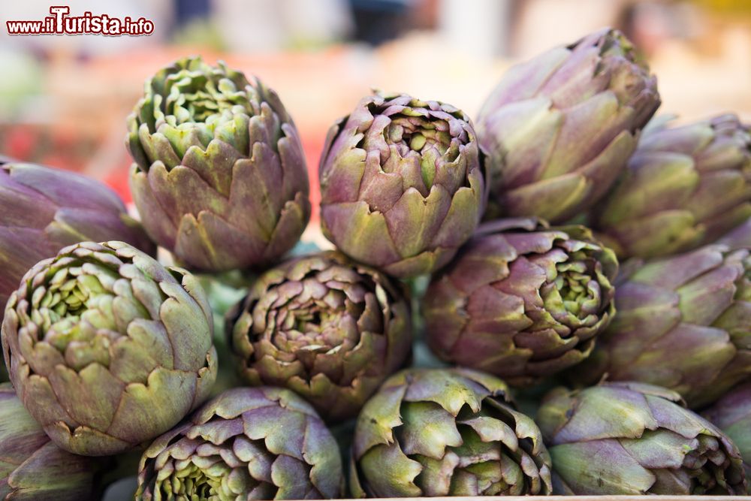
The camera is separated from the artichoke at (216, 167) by 411 mm.
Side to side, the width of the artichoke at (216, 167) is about 78 mm.
